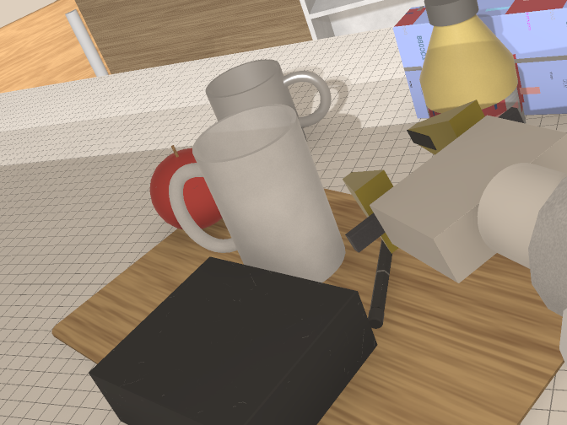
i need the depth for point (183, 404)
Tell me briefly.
Somewhere near 40.3 centimeters.
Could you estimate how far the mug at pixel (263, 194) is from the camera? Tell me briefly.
The mug at pixel (263, 194) sits about 48.2 centimeters away.
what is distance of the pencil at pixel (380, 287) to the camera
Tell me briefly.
48.4 centimeters from the camera.
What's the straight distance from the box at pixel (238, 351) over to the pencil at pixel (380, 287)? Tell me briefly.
Approximately 11.0 centimeters.
